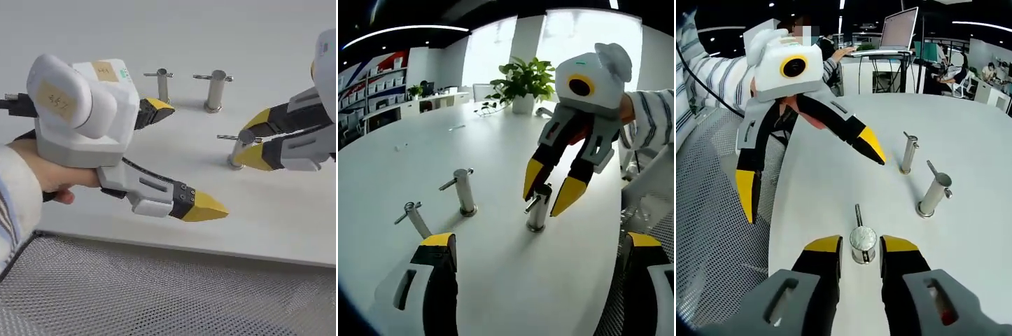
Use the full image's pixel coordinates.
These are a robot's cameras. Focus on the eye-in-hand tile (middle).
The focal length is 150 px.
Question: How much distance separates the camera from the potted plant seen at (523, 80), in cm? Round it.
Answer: 71cm

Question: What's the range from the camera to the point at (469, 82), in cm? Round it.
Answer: 349cm

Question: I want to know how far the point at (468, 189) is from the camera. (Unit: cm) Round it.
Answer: 18cm

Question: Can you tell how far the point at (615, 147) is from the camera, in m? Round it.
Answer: 0.48m

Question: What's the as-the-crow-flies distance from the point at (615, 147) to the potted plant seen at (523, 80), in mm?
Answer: 585mm

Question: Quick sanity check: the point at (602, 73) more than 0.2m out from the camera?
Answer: no

